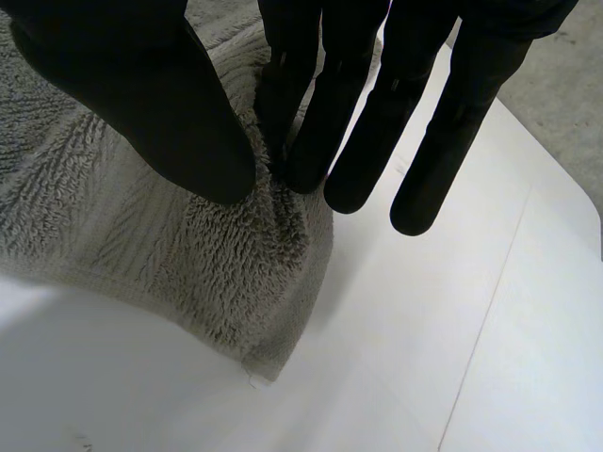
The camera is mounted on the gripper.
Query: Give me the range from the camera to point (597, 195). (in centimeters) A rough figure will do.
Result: 56 centimeters.
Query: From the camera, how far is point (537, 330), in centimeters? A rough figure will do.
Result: 28 centimeters.
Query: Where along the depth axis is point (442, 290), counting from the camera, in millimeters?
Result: 248 millimeters.
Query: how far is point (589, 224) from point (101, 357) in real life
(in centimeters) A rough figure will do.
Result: 58 centimeters.
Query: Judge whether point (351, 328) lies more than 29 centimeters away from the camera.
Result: No.
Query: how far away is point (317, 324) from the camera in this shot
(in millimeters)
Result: 184 millimeters.
